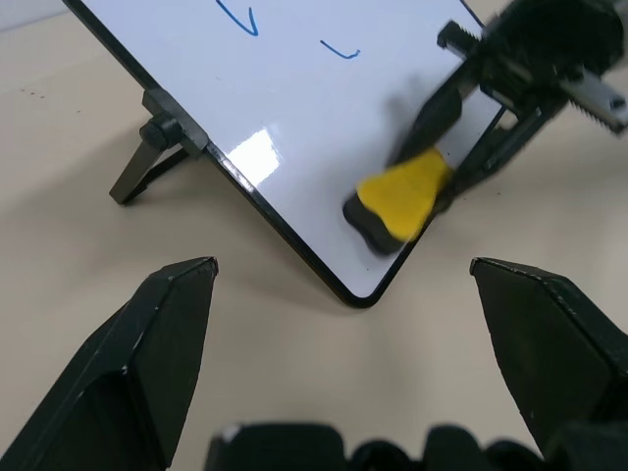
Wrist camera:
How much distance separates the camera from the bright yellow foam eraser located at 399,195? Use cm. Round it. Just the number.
18
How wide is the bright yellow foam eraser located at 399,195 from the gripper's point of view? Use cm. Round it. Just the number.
3
